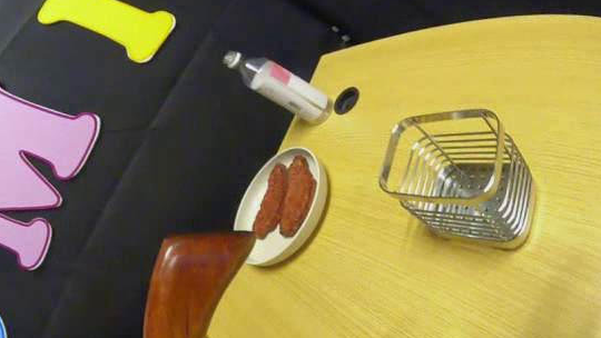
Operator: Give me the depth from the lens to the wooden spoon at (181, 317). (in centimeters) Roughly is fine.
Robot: About 9 centimeters.
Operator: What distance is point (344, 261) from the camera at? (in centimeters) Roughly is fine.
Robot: Looks like 40 centimeters.
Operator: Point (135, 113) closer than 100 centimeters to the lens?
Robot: yes
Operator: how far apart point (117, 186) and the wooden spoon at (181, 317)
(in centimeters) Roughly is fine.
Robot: Roughly 62 centimeters in a straight line.
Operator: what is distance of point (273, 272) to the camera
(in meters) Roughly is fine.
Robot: Roughly 0.49 meters from the viewpoint.
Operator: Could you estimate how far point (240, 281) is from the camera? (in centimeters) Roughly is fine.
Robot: Close to 54 centimeters.
